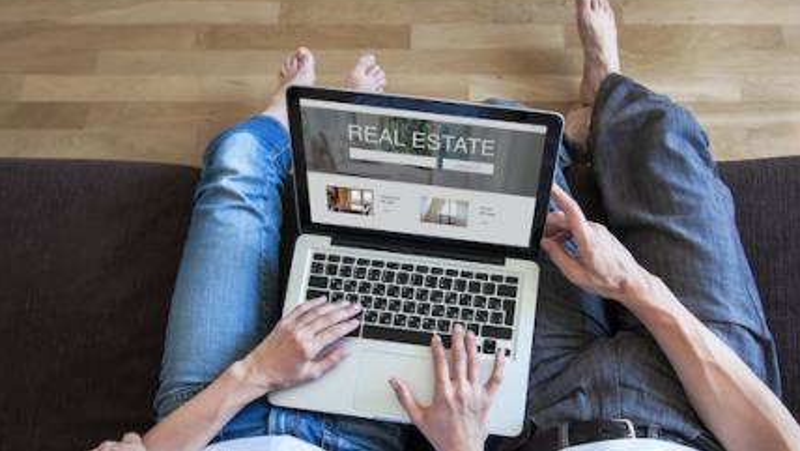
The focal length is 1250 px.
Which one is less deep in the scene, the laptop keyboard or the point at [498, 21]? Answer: the laptop keyboard
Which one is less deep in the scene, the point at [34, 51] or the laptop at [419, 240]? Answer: the laptop at [419, 240]
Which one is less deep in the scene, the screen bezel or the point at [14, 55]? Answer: the screen bezel
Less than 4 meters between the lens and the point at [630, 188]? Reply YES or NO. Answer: YES
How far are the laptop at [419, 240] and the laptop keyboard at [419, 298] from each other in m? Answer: around 0.08 meters
